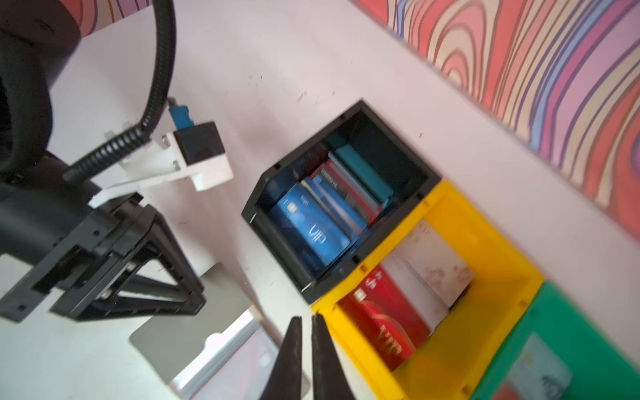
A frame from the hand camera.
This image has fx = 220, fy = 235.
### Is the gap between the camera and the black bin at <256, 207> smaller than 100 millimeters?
nope

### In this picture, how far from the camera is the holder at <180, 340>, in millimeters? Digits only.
236

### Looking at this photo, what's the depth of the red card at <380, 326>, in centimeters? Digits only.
24.6

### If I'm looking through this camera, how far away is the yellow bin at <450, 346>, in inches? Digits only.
8.3

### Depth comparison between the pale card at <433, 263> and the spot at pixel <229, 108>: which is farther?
spot at pixel <229, 108>

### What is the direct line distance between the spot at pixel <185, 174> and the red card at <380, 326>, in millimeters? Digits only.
241

